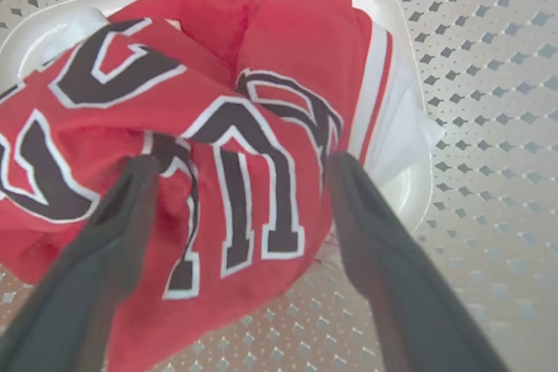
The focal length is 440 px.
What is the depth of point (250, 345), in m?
0.216
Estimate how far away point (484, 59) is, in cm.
20.0
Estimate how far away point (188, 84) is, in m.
0.122
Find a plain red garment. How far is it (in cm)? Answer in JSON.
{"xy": [249, 115], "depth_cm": 11.7}
